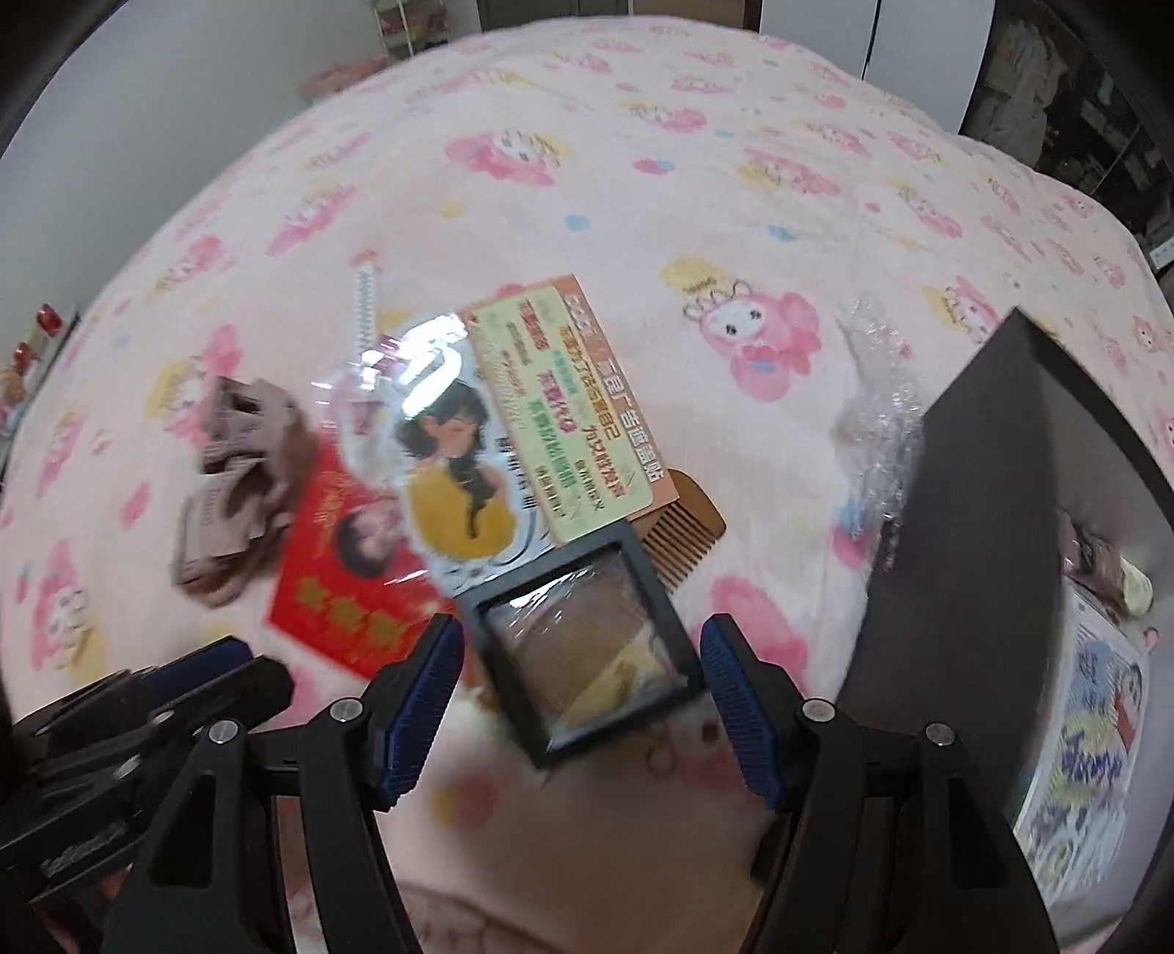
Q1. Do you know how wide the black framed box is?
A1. The black framed box is roughly 71 millimetres across.

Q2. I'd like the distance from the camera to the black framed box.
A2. In camera coordinates, the black framed box has a depth of 162 millimetres.

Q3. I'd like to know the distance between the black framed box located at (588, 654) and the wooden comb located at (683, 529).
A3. Measured point to point, the black framed box and the wooden comb are 62 millimetres apart.

